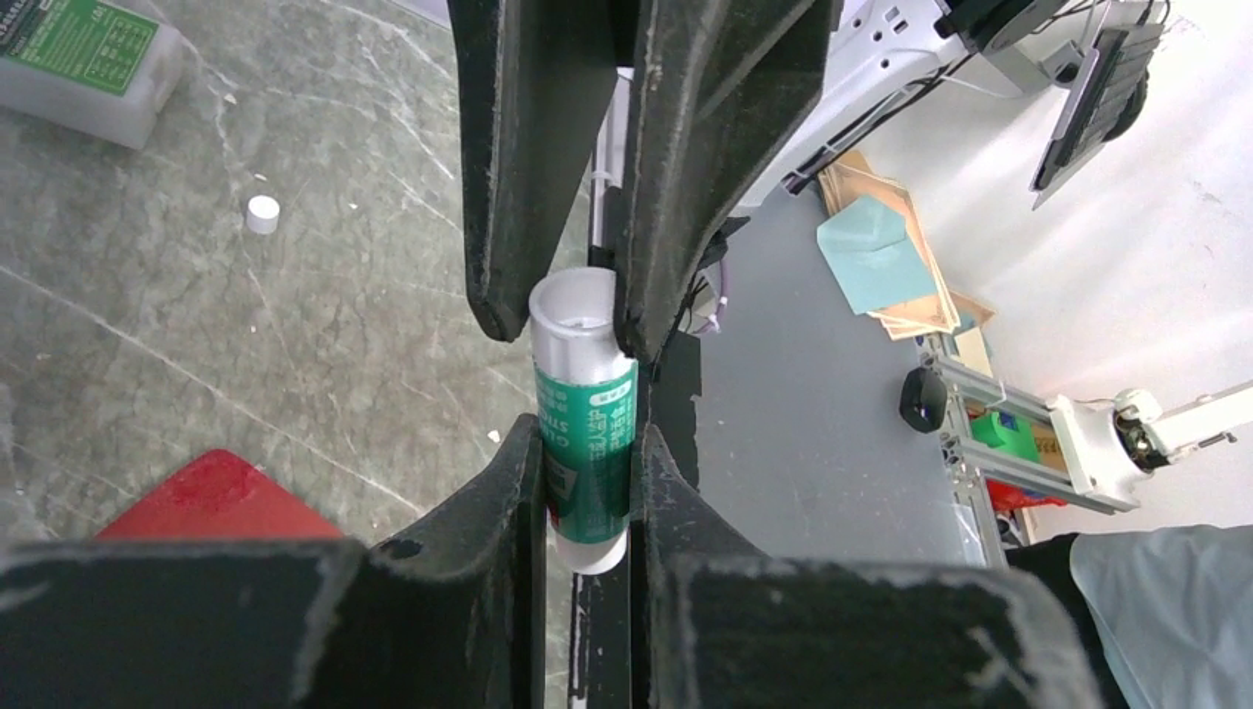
Input: Estimate the distance that separates the small white cap seen at (263, 206) and the glue stick seen at (585, 370).
Output: Approximately 17.4 inches
Input: Range to the small white cap seen at (263, 206)?
Output: Approximately 17.8 inches
Input: Width of the glue stick seen at (585, 370) please.
Output: Approximately 0.7 inches
Input: At what distance from the camera does the glue stick seen at (585, 370) appear?
Output: Approximately 4.2 inches
